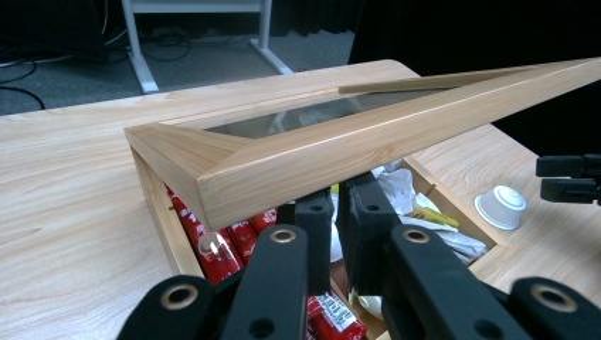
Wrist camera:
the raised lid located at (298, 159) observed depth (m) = 0.08
